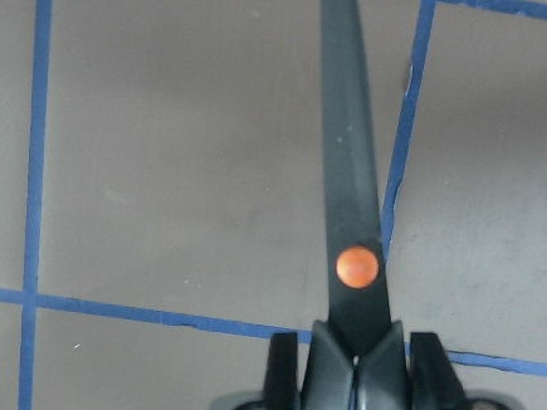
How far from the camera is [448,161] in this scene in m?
0.388

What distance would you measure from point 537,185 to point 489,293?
81mm

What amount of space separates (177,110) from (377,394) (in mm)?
292

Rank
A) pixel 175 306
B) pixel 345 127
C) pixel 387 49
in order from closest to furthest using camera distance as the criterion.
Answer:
pixel 345 127
pixel 387 49
pixel 175 306

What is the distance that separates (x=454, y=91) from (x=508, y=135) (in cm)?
4.8

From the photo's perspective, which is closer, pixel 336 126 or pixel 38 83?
pixel 336 126

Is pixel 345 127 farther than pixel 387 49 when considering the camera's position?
No

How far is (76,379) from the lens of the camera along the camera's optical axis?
1.365 feet

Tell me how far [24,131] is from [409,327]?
0.963 ft

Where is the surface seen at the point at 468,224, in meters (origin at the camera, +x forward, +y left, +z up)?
(0.392, -0.134, -0.013)

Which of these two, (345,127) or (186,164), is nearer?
(345,127)

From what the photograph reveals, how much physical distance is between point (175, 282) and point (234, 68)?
0.150 metres

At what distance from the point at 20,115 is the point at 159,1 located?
11.9 cm

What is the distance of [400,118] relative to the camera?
0.386 m

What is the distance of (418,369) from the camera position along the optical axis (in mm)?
130

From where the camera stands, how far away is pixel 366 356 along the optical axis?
5.42 inches

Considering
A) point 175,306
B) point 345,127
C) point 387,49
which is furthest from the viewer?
point 175,306

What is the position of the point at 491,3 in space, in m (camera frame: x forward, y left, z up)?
(0.374, -0.142, 0.131)

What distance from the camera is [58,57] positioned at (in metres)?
0.393

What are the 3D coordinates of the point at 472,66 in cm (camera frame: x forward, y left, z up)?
(38.0, -13.1, 9.2)

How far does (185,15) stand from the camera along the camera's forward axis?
385 millimetres

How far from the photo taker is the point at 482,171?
1.272 feet

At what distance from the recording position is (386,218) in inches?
15.60
